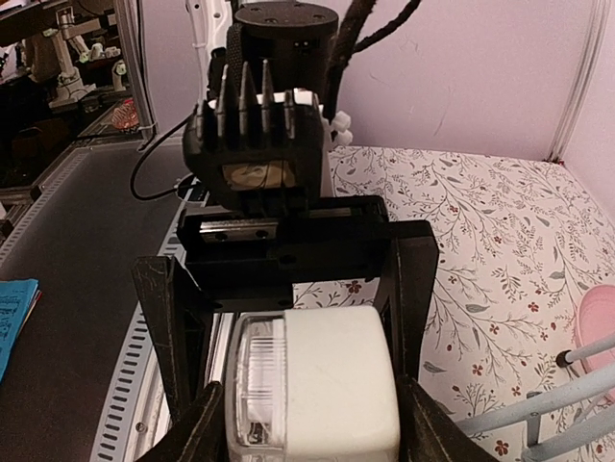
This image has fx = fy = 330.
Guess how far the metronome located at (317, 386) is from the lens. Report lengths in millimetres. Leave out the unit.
63

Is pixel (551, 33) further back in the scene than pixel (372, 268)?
yes

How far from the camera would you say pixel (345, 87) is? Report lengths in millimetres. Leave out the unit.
639

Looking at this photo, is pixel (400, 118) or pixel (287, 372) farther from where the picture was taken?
pixel (400, 118)

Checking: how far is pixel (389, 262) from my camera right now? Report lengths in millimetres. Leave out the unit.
139

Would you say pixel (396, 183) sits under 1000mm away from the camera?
yes

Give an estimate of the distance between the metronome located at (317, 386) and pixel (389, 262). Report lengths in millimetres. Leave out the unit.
85

